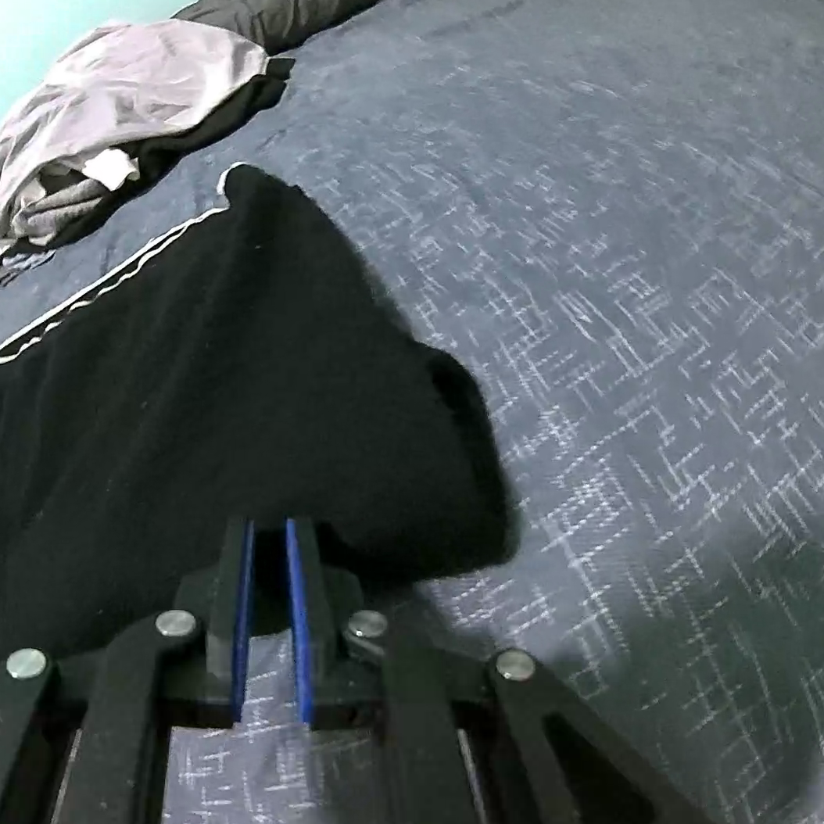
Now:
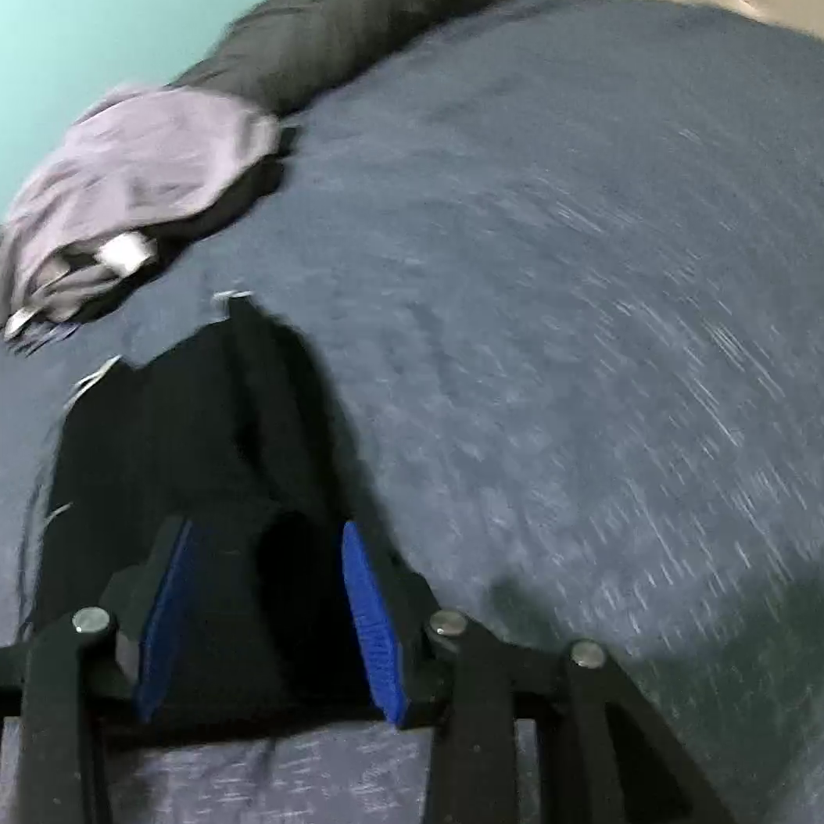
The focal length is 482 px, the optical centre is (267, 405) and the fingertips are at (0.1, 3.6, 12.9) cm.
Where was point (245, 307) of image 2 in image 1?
[247, 174]
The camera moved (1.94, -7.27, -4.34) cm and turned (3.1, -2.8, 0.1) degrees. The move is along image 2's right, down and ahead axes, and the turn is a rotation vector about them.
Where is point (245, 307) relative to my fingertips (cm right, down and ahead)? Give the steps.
Match in image 1: (247, 174)
Lens distortion: too large to triangulate
Estimated depth: about 35.2 cm
Right of the camera = (x - centre x) * depth / focal length = (245 - 267) * 35.2 / 482 = -1.6 cm
Down from the camera = (y - centre y) * depth / focal length = (307 - 405) * 35.2 / 482 = -7.2 cm
From the fingertips = (right, down, depth) - fingertips = (-1.6, -7.2, 35.2) - (0.1, 3.6, 12.9) = (-1.7, -10.8, 22.3) cm
Between the fingers? no
